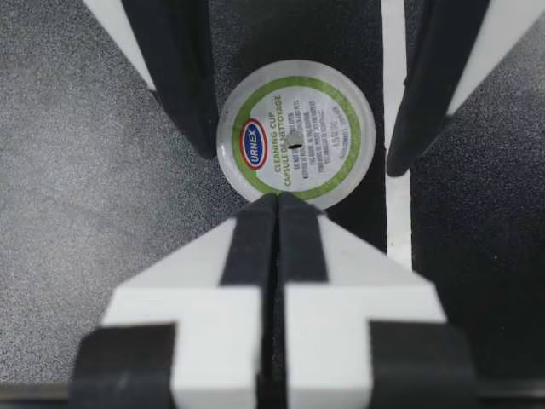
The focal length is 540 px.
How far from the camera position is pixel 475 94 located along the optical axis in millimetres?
211

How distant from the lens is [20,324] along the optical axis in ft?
0.669

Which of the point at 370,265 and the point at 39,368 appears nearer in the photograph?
the point at 370,265

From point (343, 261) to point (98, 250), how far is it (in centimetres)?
14.9

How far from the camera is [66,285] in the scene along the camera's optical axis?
0.206 meters

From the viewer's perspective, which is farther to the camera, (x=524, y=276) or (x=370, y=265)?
(x=524, y=276)

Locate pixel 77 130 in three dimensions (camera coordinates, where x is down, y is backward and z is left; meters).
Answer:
(-0.033, -0.219, 0.078)

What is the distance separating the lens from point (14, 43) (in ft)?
0.754

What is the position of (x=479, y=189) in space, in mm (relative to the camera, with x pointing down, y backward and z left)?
(-9, -203, -78)

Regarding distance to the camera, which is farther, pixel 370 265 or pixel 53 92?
pixel 53 92

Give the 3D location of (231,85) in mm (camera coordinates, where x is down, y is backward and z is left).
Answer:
(-51, -218, 16)

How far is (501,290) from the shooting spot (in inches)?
7.65

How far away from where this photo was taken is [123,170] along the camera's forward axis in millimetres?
214

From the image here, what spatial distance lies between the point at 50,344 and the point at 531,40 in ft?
0.720

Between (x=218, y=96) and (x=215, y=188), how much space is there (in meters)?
0.038

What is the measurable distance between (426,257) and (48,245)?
143 millimetres

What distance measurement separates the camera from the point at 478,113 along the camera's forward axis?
0.209 meters

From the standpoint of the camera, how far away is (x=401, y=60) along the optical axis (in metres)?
0.216

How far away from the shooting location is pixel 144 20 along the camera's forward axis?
11.1 centimetres

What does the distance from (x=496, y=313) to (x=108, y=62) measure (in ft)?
0.590

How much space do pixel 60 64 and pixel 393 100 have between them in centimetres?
13.8
